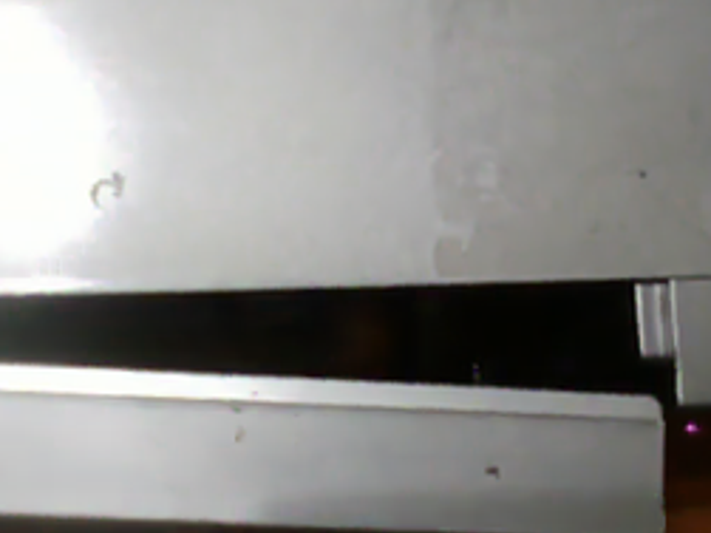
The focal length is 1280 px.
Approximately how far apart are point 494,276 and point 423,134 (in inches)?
1.16

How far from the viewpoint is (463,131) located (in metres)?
0.24

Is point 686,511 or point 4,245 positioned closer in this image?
point 4,245

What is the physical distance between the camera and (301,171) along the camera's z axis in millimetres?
239

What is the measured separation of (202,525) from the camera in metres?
0.23

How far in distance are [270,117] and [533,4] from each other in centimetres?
5.3

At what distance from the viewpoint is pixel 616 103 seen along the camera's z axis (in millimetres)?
249

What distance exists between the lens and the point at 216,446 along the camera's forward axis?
23.5 centimetres

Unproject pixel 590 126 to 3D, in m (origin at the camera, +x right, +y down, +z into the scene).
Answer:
(0.043, -0.026, 0.248)

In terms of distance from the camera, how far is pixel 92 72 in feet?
0.77

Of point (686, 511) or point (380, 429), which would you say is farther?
point (686, 511)

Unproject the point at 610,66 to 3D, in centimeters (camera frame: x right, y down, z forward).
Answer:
(4.7, -3.7, 24.9)

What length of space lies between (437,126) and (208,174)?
0.04m

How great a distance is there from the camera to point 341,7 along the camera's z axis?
242 millimetres

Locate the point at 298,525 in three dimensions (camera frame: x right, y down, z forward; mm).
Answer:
(-10, 48, 237)

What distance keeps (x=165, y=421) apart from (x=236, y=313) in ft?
0.08

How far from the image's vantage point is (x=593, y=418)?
0.805 feet

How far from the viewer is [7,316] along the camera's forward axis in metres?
0.23

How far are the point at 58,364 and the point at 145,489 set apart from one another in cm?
2.8

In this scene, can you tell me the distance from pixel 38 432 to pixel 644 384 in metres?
0.12

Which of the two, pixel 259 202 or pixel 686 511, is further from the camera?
pixel 686 511
